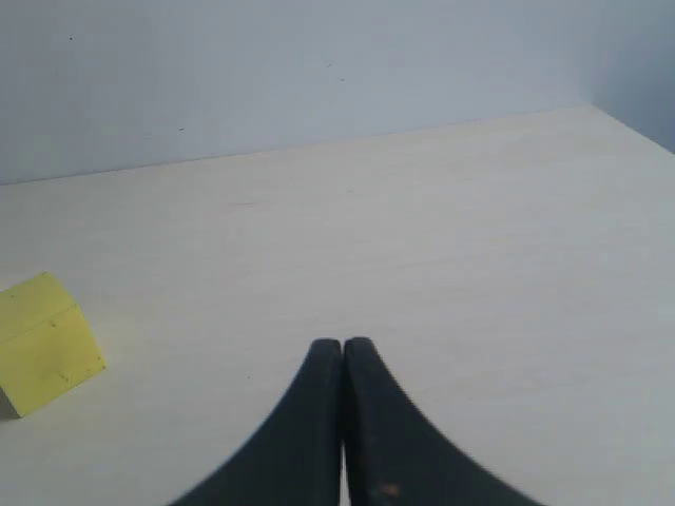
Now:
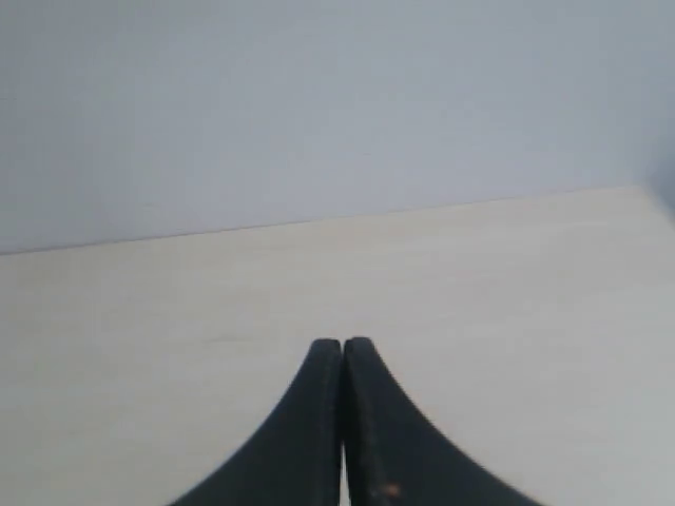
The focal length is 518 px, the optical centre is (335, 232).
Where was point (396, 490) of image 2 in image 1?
on the gripper
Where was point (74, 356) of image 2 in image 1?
[116, 212]
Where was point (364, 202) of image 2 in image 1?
[348, 121]
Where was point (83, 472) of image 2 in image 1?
[116, 261]
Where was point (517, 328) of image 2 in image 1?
[464, 184]
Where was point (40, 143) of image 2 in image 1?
[99, 66]
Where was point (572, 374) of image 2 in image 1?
[504, 205]
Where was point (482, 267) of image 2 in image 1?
[442, 155]
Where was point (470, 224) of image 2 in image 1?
[438, 134]
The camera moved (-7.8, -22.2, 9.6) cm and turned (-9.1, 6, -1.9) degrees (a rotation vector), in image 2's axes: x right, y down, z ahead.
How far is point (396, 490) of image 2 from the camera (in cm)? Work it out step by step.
In image 1: it moves with the camera, so can't triangulate
Depth by eye ≈ 6.2 cm
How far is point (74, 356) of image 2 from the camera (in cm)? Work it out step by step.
In image 1: (116, 212)
Lens distortion: small
Without the rotation = (116, 212) rotated by (9.1, -6, 1.9) degrees = (46, 116)
Disparity in y = 116 - 356 = -240 px
Pixels from centre = 116 - 232 = -116 px
Depth = (focal length · move down - pixels from centre · move ahead) / disparity = (518 · (-22.2) - (-116) · 9.6) / (-240) = (-11499.6 - (-1113.6)) / (-240) = -10386 / (-240) = 43.3 cm
